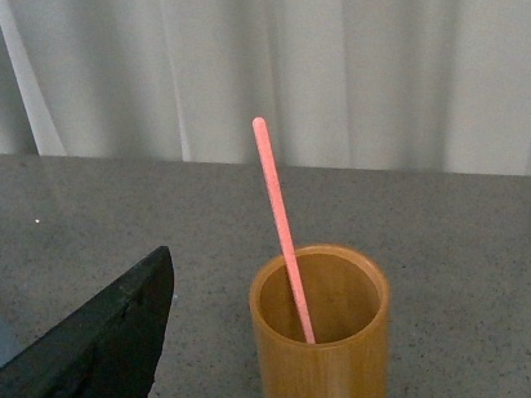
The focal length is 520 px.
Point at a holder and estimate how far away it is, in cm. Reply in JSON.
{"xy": [320, 360], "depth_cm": 25.9}
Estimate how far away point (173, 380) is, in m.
0.384
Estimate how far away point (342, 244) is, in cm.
51.7
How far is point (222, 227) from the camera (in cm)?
54.2
